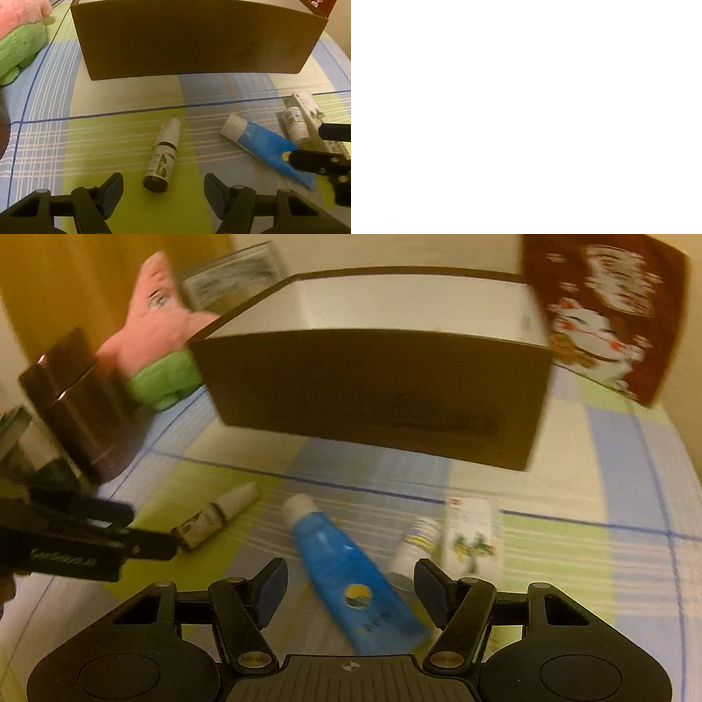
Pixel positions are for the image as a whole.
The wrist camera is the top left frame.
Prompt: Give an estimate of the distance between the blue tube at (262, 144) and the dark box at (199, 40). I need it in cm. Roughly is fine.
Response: About 14 centimetres

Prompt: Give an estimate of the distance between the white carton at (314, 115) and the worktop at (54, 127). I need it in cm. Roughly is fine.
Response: About 34 centimetres

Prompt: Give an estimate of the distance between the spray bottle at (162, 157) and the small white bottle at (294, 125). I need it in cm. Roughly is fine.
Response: About 17 centimetres

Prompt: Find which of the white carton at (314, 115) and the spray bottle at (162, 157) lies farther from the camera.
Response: The white carton

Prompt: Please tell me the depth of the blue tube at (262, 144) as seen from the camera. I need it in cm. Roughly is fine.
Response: About 21 centimetres

